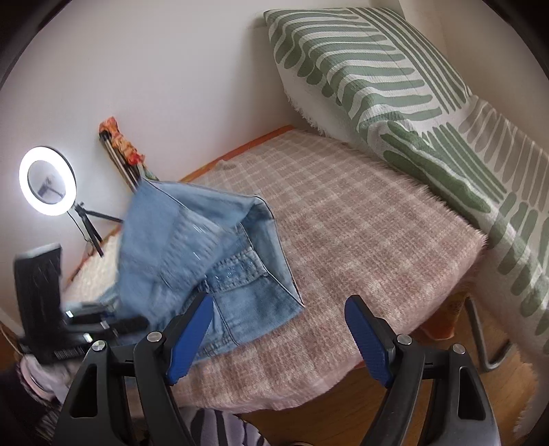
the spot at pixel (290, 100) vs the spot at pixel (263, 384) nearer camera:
the spot at pixel (263, 384)
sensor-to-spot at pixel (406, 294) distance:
18.2 centimetres
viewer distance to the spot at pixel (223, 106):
53.5 centimetres
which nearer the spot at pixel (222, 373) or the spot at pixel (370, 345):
the spot at pixel (370, 345)
